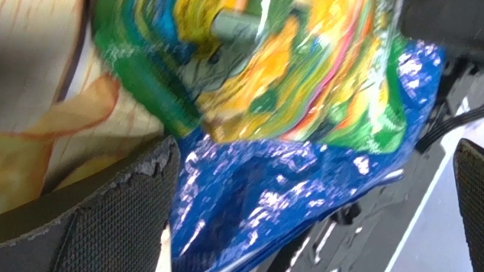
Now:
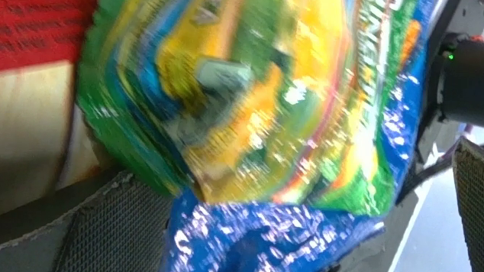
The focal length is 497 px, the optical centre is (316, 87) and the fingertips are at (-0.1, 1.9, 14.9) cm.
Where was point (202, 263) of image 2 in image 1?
[209, 184]
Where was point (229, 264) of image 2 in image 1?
[235, 187]
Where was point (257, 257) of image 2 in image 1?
[263, 183]
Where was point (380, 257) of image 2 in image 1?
[403, 206]
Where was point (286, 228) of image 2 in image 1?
[291, 157]
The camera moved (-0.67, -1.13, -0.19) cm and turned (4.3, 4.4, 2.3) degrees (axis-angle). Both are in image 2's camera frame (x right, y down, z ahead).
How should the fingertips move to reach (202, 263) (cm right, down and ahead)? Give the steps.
Same point in image 1: (209, 184)
Lens distortion: small
With the camera's turn undone = (209, 184) rotated by (-4.3, -4.4, -2.3) degrees = (171, 231)
Parallax in y = 231 - 263 = -32 px
Pixels from centre = 231 - 87 = 144 px
Depth = (focal length * move down - pixels from centre * move ahead) / parallax = (497 * (-1.13) - 144 * (-0.19)) / (-32) = (-561.61 - (-27.36)) / (-32) = -534.25 / (-32) = 16.7 cm
Right of the camera = (x - centre x) * depth / focal length = (202 - 316) * 16.7 / 497 = -3.8 cm
Down from the camera = (y - centre y) * depth / focal length = (263 - 87) * 16.7 / 497 = 5.9 cm
From the fingertips = (right, down, depth) - fingertips = (-3.8, 5.9, 16.7) - (-0.1, 1.9, 14.9) = (-3.7, 4.0, 1.8) cm
Would the fingertips close on that exact spot? no
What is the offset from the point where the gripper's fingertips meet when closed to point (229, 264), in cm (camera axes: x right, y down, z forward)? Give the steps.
Same point in image 1: (235, 187)
Lens distortion: small
With the camera's turn undone = (235, 187) rotated by (-4.3, -4.4, -2.3) degrees = (198, 232)
Parallax in y = 232 - 264 = -32 px
Pixels from centre = 232 - 87 = 145 px
Depth = (focal length * move down - pixels from centre * move ahead) / parallax = (497 * (-1.13) - 145 * (-0.19)) / (-32) = (-561.61 - (-27.55)) / (-32) = -534.06 / (-32) = 16.7 cm
Right of the camera = (x - centre x) * depth / focal length = (229 - 316) * 16.7 / 497 = -2.9 cm
Down from the camera = (y - centre y) * depth / focal length = (264 - 87) * 16.7 / 497 = 5.9 cm
From the fingertips = (right, down, depth) - fingertips = (-2.9, 5.9, 16.7) - (-0.1, 1.9, 14.9) = (-2.8, 4.0, 1.8) cm
Would the fingertips close on that exact spot? no
